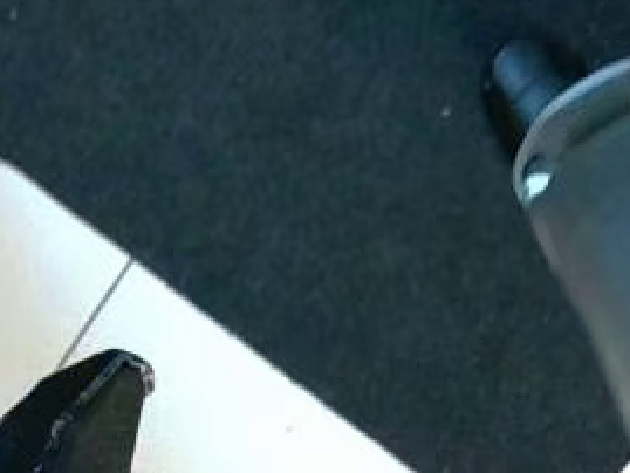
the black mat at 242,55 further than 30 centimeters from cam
Yes
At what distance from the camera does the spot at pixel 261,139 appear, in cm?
65.8 centimeters
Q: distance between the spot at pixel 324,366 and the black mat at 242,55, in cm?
23.0 centimeters
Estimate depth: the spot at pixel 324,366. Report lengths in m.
0.687 meters
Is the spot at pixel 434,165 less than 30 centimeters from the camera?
No
